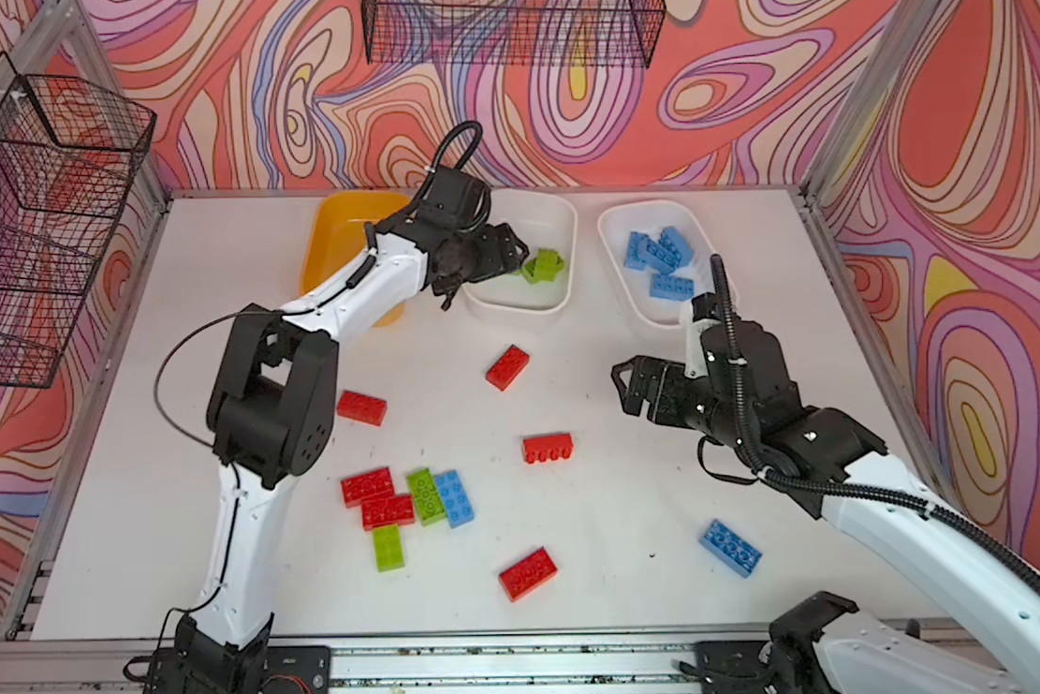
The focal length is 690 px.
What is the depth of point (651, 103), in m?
1.164
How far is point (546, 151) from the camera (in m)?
1.237
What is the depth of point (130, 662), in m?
0.735
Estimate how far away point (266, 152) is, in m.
1.220
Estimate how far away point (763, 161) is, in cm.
125.8
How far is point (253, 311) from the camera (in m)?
0.582
